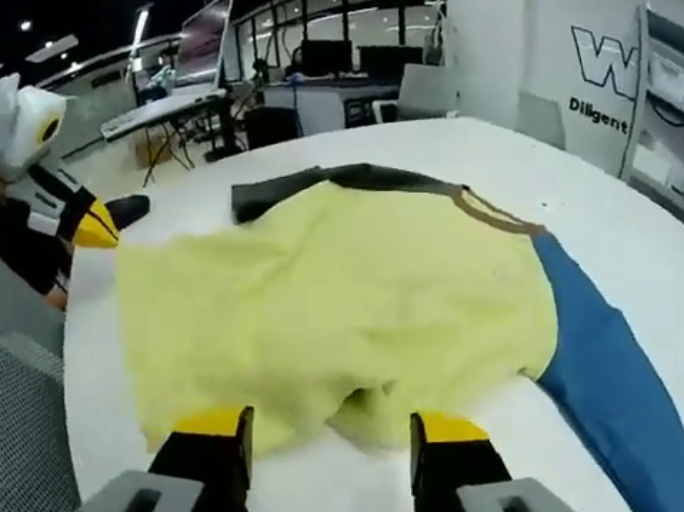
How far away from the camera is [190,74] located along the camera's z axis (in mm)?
566

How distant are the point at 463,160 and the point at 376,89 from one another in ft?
5.970

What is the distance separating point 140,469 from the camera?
0.349 feet

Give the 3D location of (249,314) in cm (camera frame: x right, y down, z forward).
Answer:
(-6.8, 4.3, 20.9)

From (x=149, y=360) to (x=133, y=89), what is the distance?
6375 mm

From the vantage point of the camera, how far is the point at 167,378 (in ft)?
0.523

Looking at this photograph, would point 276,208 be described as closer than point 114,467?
No

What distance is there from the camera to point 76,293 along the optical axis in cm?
22.3

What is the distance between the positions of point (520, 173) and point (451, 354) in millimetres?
466

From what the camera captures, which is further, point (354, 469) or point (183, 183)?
point (183, 183)

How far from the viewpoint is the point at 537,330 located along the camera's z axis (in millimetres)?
188

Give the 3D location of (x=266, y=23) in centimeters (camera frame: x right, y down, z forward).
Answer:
(-130.2, -434.7, 419.4)

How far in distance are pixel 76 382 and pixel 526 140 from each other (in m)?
1.098

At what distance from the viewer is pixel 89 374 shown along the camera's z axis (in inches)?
5.98

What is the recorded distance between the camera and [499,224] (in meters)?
0.314

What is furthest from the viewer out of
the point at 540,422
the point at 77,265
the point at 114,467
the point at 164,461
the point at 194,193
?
the point at 194,193

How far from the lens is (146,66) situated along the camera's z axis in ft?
13.063

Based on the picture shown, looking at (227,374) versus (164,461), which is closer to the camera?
(164,461)

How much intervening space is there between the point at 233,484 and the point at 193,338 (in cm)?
15.1

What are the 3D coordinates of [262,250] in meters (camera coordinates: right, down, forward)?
(-0.074, -0.006, 0.273)

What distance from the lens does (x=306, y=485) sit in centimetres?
11.5

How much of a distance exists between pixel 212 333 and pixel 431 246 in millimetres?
206

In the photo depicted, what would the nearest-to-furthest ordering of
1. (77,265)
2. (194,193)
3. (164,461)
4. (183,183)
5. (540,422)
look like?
(164,461) → (540,422) → (77,265) → (194,193) → (183,183)
